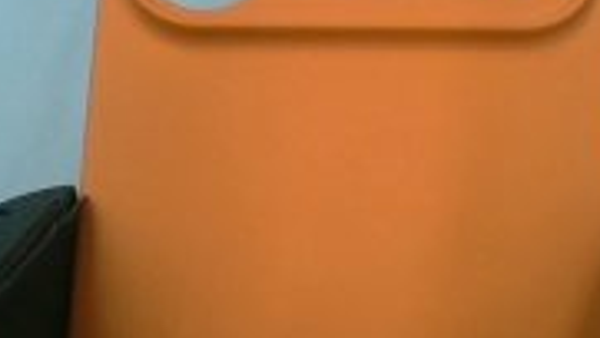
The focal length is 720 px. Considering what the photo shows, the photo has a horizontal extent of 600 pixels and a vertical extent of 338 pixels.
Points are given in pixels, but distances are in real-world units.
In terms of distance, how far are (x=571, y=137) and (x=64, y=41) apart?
19.5 centimetres

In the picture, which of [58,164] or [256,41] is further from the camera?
[58,164]

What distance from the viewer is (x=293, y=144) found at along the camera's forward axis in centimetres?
8.9

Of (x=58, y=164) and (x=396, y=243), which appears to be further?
(x=58, y=164)

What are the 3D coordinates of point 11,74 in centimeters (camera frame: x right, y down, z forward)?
(-9.7, -3.2, 24.0)

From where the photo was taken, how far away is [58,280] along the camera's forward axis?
0.081 metres

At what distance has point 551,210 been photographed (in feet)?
0.286

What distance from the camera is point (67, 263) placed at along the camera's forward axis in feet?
0.276

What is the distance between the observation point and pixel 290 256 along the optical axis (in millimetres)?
85

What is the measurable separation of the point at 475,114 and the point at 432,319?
26 mm

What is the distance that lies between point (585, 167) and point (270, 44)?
0.042 metres

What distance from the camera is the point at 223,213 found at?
86 millimetres

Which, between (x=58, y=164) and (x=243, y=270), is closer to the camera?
(x=243, y=270)

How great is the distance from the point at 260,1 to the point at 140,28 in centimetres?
1.6

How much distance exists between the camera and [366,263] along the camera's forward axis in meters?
0.085

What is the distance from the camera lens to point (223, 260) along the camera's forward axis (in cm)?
8.4

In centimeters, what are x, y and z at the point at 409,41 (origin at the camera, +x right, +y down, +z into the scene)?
(1.4, -1.6, 9.2)

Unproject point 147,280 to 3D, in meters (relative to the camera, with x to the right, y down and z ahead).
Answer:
(-0.018, 0.013, 0.084)

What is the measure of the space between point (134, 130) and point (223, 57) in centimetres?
1.5

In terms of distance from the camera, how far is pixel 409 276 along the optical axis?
3.32 inches

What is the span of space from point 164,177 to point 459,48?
0.040 meters
